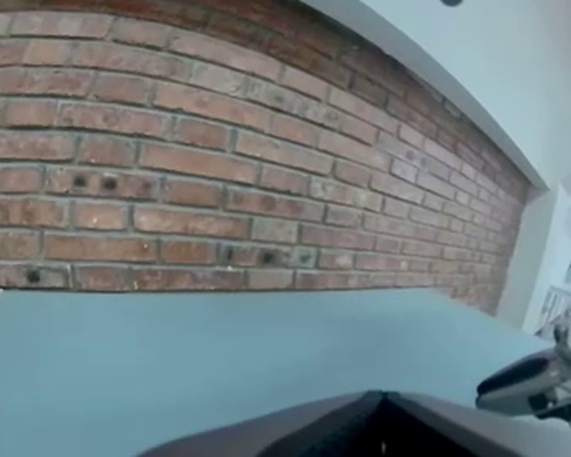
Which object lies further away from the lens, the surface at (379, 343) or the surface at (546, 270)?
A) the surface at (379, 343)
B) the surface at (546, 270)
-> B)
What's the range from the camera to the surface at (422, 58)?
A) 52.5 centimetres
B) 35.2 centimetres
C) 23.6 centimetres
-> A)
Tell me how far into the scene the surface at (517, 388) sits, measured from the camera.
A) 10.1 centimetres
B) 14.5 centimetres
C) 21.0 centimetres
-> B)
